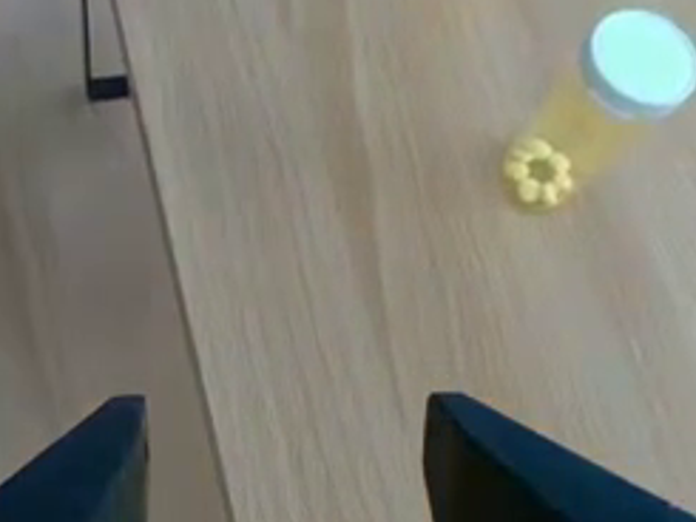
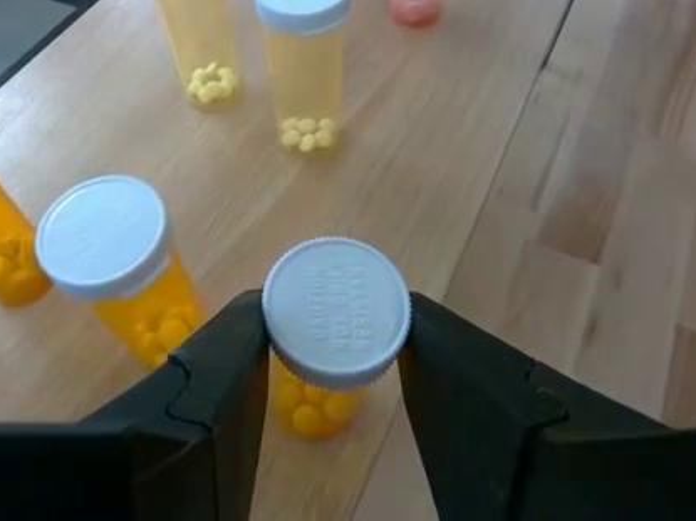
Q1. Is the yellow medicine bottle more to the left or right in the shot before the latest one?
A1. right

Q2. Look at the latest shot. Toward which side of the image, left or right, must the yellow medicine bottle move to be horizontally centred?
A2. right

